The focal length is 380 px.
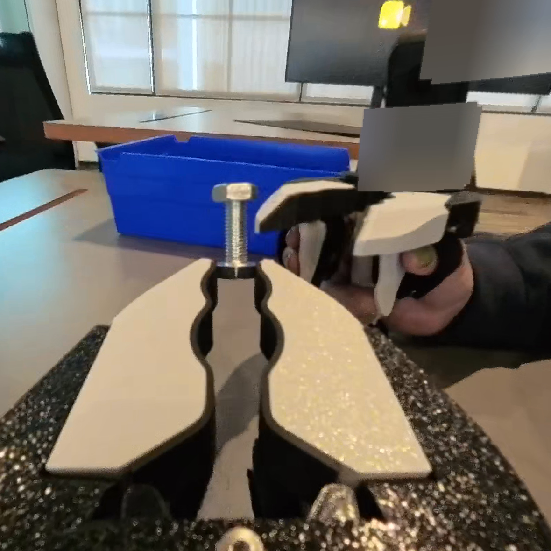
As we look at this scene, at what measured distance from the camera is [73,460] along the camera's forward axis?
60 millimetres

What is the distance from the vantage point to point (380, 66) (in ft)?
8.490

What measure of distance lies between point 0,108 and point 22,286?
130.9 centimetres

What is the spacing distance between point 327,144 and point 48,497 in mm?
775

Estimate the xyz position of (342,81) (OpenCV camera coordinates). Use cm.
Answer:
(41.9, -128.3, 263.2)

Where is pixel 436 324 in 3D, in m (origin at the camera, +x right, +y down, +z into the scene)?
(0.113, 0.037, 0.284)

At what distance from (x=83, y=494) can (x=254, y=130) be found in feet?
2.963

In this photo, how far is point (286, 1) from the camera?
3.597m

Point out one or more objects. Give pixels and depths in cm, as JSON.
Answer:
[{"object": "nut", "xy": [235, 272], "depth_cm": 12.8}, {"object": "blue bin", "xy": [200, 181], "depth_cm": 41.3}, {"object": "silver bolt", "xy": [234, 225], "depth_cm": 12.8}]

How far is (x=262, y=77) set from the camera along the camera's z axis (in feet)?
12.678

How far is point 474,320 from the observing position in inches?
11.95

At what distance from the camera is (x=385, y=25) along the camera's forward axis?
2496 millimetres

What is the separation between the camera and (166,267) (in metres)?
0.396

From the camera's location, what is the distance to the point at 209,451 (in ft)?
0.245
